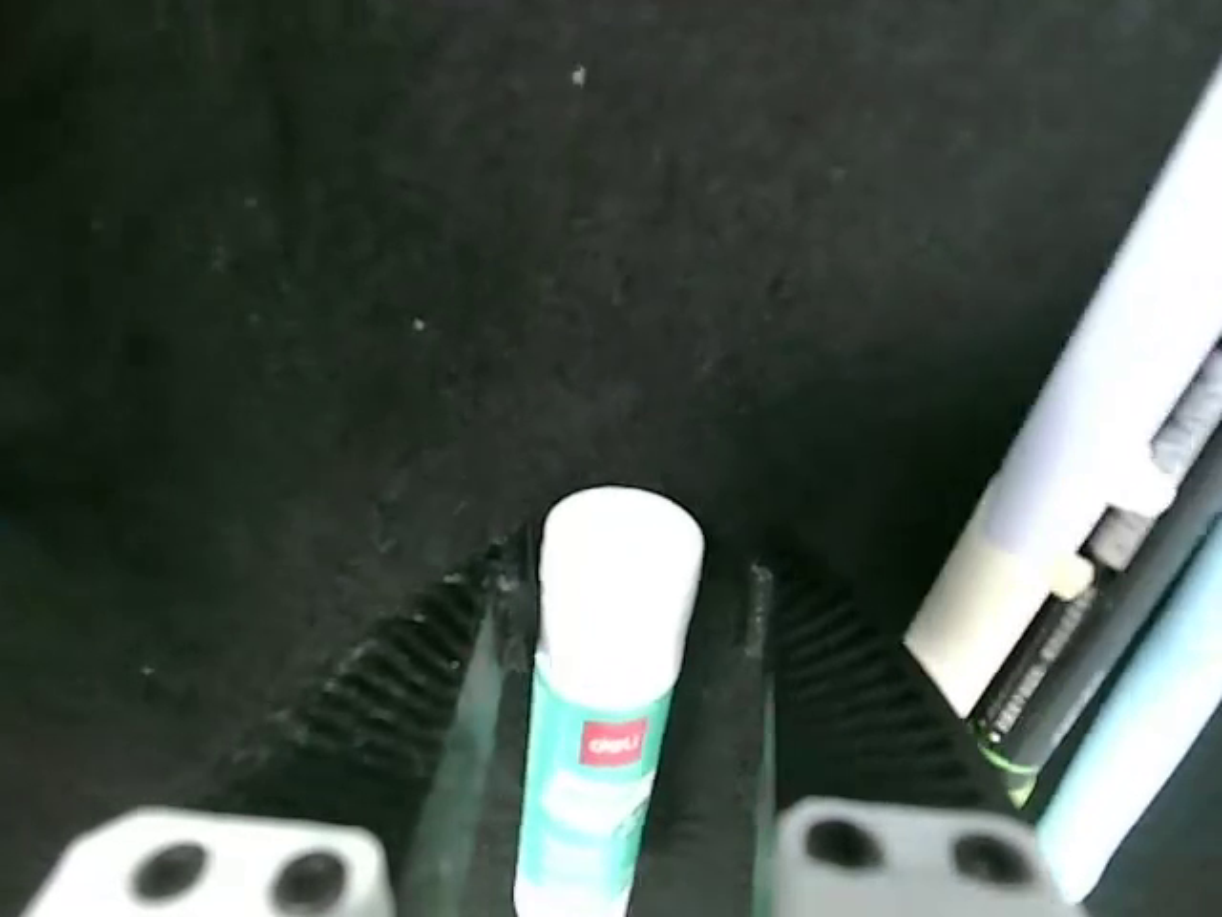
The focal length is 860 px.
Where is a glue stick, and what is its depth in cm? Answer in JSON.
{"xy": [621, 554], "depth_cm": 11.3}
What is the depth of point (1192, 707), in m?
0.122
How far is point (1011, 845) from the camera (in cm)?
7.9
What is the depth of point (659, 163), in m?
0.096
